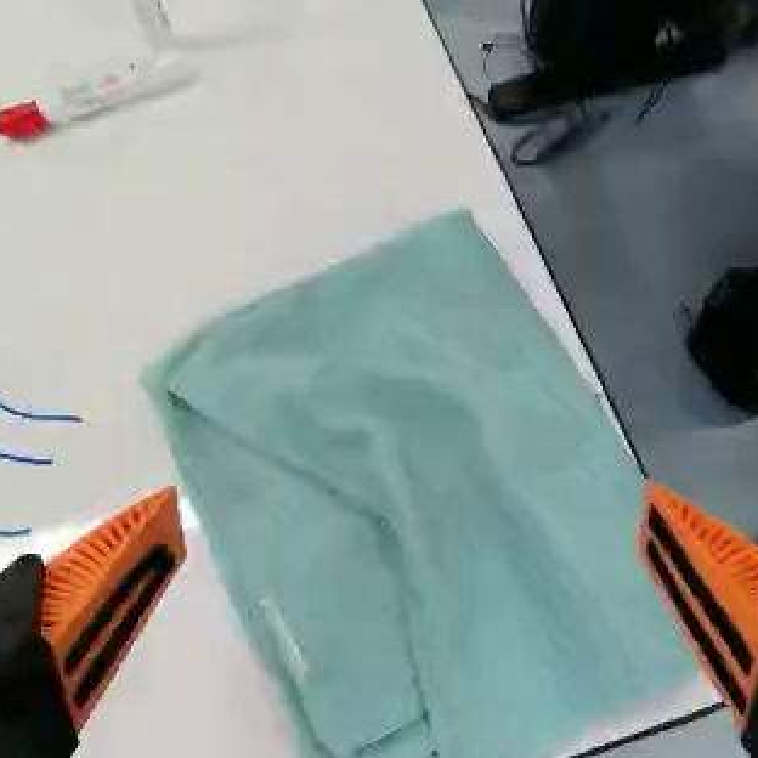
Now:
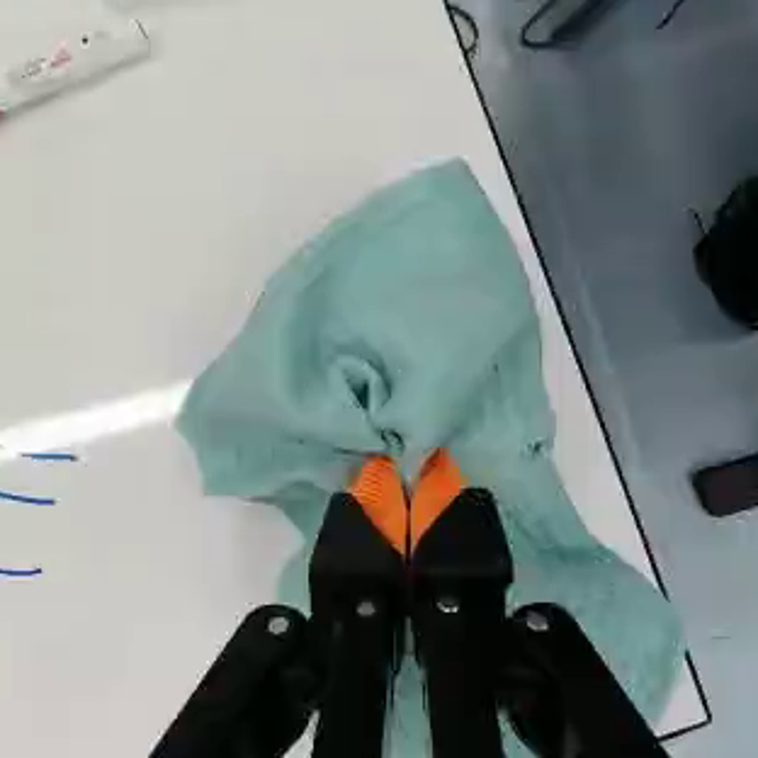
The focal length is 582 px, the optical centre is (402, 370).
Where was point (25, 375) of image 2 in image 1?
[41, 343]
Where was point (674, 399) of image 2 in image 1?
[680, 484]
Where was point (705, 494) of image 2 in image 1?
hidden
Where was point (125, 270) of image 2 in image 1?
[148, 252]
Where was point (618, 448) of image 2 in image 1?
hidden
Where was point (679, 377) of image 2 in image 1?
[683, 462]
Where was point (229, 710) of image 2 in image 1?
on the gripper
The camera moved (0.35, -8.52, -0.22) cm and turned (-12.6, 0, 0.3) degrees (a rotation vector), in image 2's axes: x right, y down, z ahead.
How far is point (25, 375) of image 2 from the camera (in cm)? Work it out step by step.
Match in image 1: (41, 343)
Lens distortion: small
Corrected for the turn = (41, 343) rotated by (12.6, 0, -0.3) degrees = (28, 213)
Parallax in y = 213 - 375 = -162 px
Pixels from centre = 213 - 370 = -157 px
Depth = (focal length * move down - pixels from centre * move ahead) / parallax = (582 * (-8.52) - (-157) * (-0.22)) / (-162) = (-4958.64 - 34.54) / (-162) = -4993.18 / (-162) = 30.8 cm
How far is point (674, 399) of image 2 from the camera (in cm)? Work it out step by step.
Match in image 1: (680, 484)
Lens distortion: small
Corrected for the turn = (680, 484) rotated by (12.6, 0, -0.3) degrees = (675, 353)
Parallax in y = 353 - 399 = -46 px
Pixels from centre = 353 - 370 = -17 px
Depth = (focal length * move down - pixels from centre * move ahead) / parallax = (582 * (-8.52) - (-17) * (-0.22)) / (-46) = (-4958.64 - 3.74) / (-46) = -4962.38 / (-46) = 107.9 cm
